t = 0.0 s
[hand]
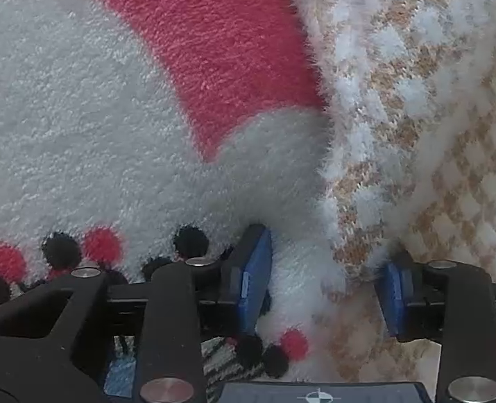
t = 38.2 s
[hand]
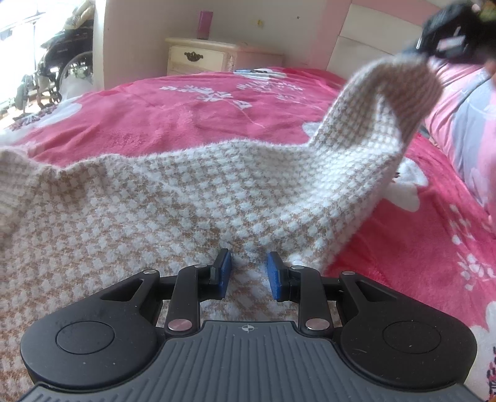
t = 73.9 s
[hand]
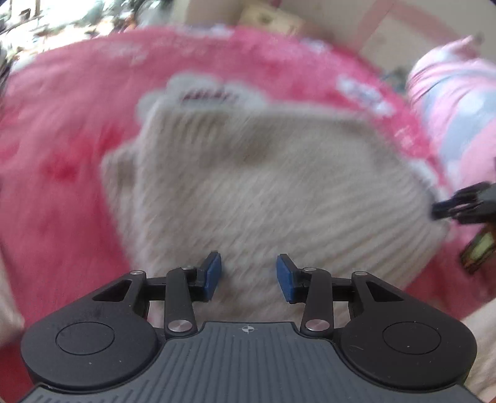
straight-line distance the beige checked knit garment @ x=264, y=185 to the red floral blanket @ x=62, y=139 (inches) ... 10.7
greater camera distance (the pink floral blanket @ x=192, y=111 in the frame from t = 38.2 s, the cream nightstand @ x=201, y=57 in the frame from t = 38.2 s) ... cream nightstand
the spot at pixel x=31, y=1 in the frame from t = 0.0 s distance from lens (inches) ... 4.6
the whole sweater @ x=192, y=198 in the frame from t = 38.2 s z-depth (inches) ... 7.0
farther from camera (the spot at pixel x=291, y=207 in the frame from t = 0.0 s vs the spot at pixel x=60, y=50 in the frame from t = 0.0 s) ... spot at pixel x=291, y=207 in the frame from t = 0.0 s
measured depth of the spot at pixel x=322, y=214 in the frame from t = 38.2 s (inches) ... 6.9
